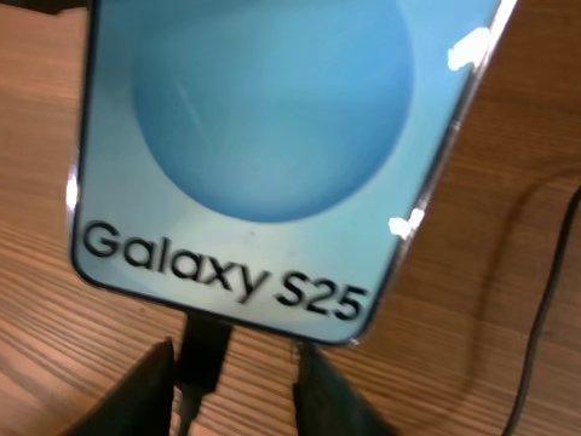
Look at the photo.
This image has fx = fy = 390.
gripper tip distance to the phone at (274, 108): 60 mm
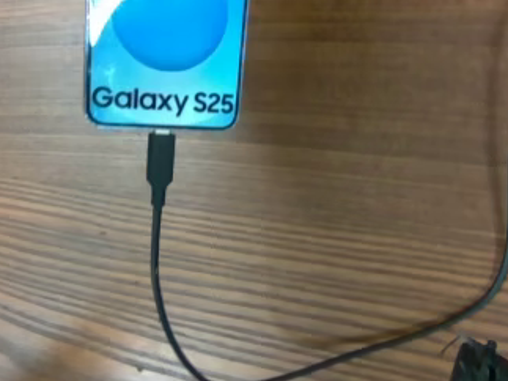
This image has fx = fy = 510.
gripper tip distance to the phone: 159 mm
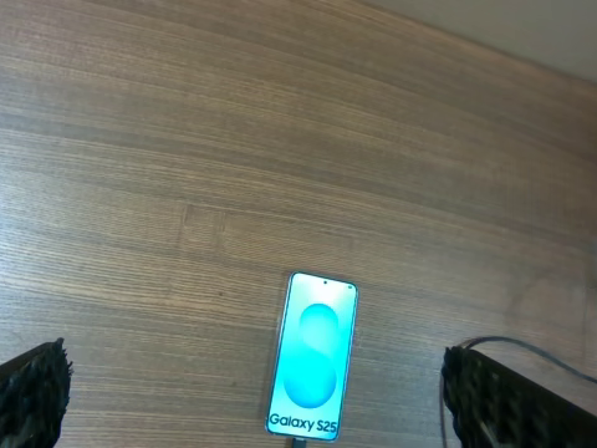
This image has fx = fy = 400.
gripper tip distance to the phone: 296 mm
